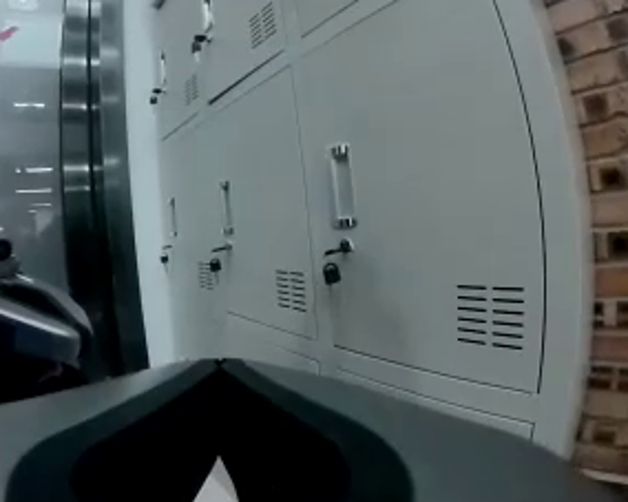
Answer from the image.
Q: Q: distance between the spot at <388, 277> and the lockers at <405, 204>? Tell me briefly. Answer "unknown" if you can't see it.
A: Close to 88 millimeters.
Q: Estimate the camera's range to the spot at <310, 160>. Tell me briefly.
A: I'd say 463 millimeters.
Q: How far into the scene is the spot at <370, 226>, counting from the camera? Tell me briefly.
A: 412 millimeters, roughly.
